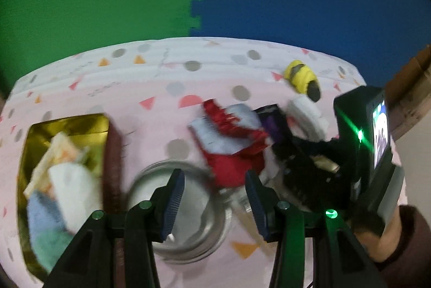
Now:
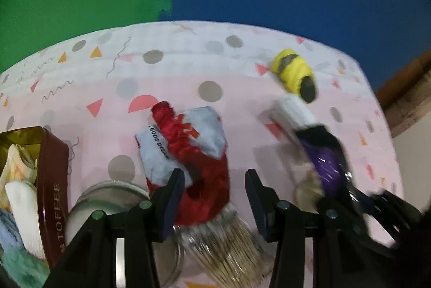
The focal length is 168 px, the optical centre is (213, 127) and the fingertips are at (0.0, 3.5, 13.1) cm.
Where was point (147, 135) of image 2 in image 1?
[201, 123]
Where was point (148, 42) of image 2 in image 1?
[186, 54]
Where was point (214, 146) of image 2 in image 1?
[253, 128]
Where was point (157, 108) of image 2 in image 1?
[207, 103]
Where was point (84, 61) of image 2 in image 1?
[128, 66]
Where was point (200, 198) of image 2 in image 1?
[245, 167]
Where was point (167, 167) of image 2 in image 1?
[221, 142]
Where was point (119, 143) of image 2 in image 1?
[174, 130]
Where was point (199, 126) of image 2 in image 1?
[240, 115]
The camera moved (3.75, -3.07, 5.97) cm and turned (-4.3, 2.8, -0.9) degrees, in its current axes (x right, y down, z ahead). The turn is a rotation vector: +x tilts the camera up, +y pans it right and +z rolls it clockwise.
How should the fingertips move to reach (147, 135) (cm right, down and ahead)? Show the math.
Match in image 1: (201, 123)
Lens distortion: small
Corrected for the turn = (201, 123) rotated by (4.3, -2.8, 0.9) degrees = (193, 110)
Shift in x = 193 - 147 = 46 px
Pixels from centre = 193 - 213 = -20 px
Depth = (focal length * move right - pixels from centre * move ahead) / shift = (168 * 3.75 - (-20) * 5.97) / 46 = (630 - (-119.4)) / 46 = 749.4 / 46 = 16.3 cm
Right of the camera: about -6.8 cm
Down from the camera: about 0.8 cm
Offset = (right, down, depth) - fingertips = (-6.8, 0.8, 16.3) - (0.0, 3.5, 13.1) = (-6.8, -2.7, 3.2) cm
If I closed now, would that point be between the fingertips? no
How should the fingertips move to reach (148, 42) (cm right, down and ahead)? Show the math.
Match in image 1: (186, 54)
Lens distortion: too large to triangulate
Estimated depth: about 22.9 cm
Right of the camera: about -10.4 cm
Down from the camera: about -13.5 cm
Offset = (right, down, depth) - fingertips = (-10.4, -13.5, 22.9) - (0.0, 3.5, 13.1) = (-10.4, -17.0, 9.8) cm
If I closed now, would that point be between the fingertips? no
